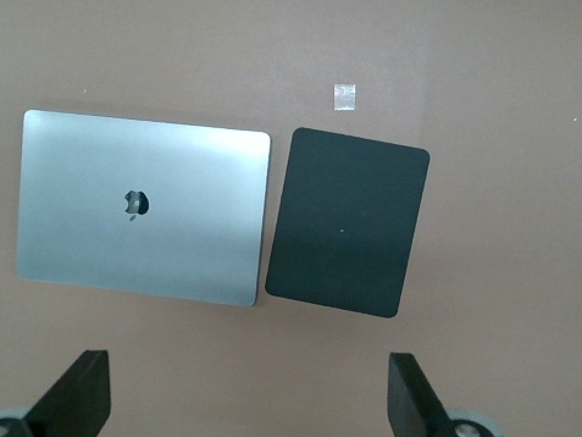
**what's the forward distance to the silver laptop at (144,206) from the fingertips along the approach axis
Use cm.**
Only counting the approach direction, the silver laptop at (144,206) is forward of the fingertip plane by 40.4 centimeters.

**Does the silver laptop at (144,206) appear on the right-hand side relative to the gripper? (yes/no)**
no

